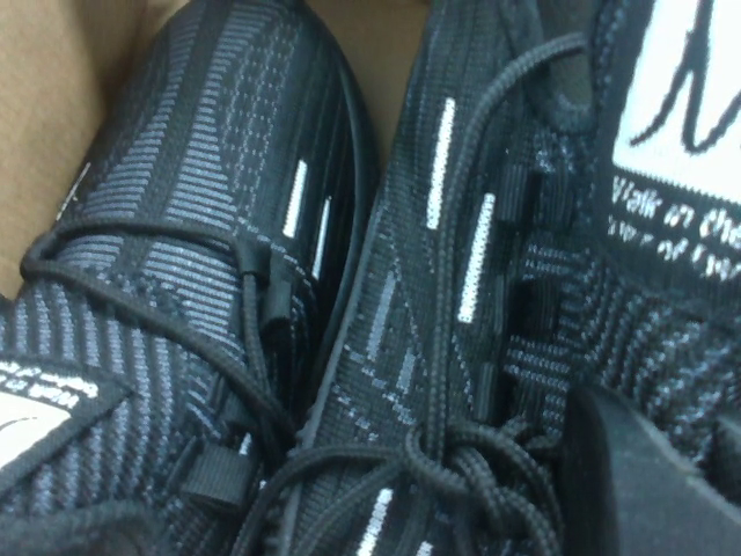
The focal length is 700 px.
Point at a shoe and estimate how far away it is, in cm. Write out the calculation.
Position in the image: (181, 300)
Edges: (47, 234), (321, 350)
Apparent size = √((321 - 47)² + (350 - 234)²) = 298 px
Real size ≈ 7.5 cm
Depth = focal length × real size / apparent size = 700 × 7.5 / 298 = 17.6 cm
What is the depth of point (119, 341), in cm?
15.0
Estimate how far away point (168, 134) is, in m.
0.190
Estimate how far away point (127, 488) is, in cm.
12.9
